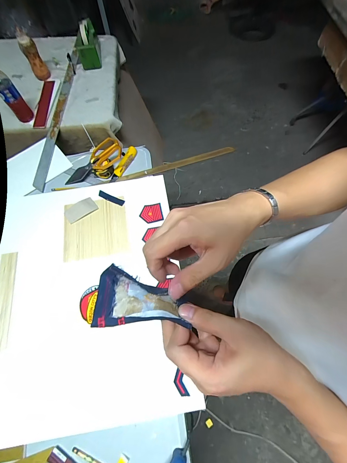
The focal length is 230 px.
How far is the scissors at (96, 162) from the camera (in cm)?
76.9
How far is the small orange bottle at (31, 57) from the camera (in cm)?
92.9
